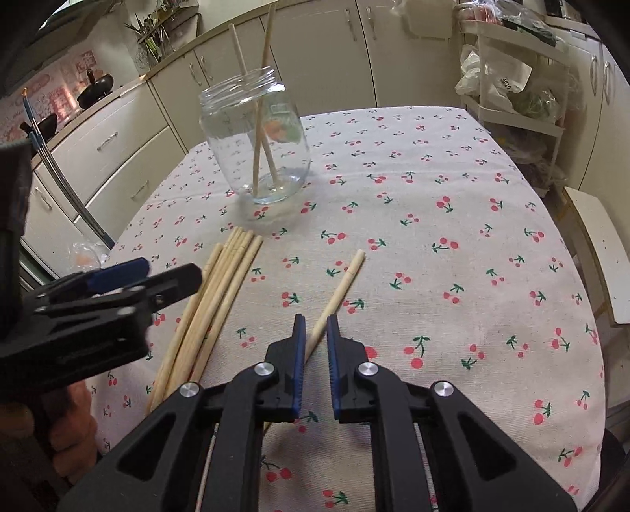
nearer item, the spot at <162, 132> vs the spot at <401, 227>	The spot at <401, 227>
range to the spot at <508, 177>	166 mm
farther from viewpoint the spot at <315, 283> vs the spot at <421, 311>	The spot at <315, 283>
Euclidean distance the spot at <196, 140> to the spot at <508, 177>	1457 mm
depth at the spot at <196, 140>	1146 mm
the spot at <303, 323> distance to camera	117 mm
